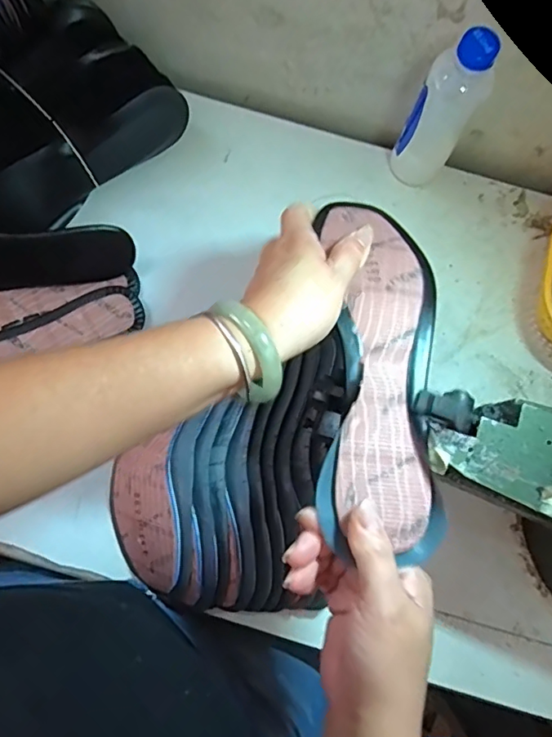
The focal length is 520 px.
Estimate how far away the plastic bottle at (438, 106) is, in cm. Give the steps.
Endpoints: (492, 29), (397, 178)
Actual span ≈ 16.6 cm
Span in pixels = √((492 − 397)² + (178 − 29)²) = 177 px
Distance = focal length × actual span / span in pixels = 520 × 16.6 / 177 = 48.8 cm
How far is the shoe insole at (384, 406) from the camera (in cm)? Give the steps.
Endpoints: (393, 221), (397, 564)
Actual span ≈ 23.3 cm
Span in pixels = √((397 − 393)² + (564 − 221)²) = 343 px
Distance = focal length × actual span / span in pixels = 520 × 23.3 / 343 = 35.3 cm
